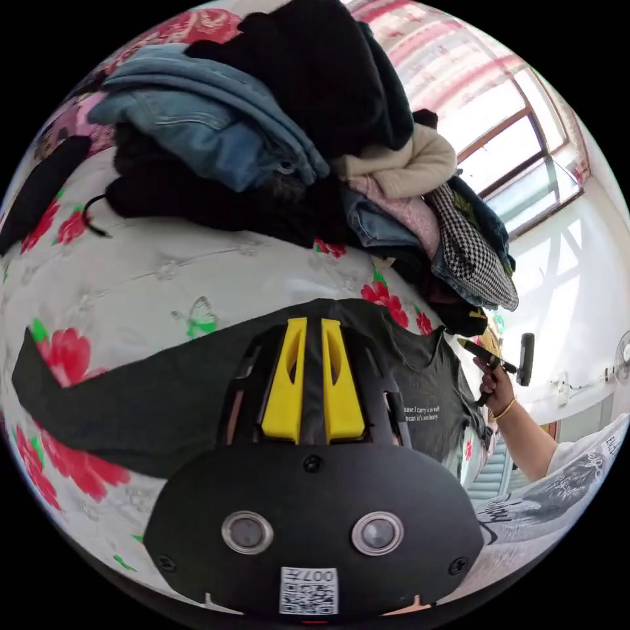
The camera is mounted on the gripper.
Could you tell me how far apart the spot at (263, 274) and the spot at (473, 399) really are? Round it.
77 cm
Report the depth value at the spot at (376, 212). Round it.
34 cm
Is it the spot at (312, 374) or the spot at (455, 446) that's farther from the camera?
the spot at (455, 446)
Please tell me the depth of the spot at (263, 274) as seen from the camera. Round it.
27 cm
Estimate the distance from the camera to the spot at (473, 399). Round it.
49 cm
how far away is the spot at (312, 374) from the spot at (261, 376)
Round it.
17 cm
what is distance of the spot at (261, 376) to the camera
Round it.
8 cm
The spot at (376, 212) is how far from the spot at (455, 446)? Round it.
66 cm
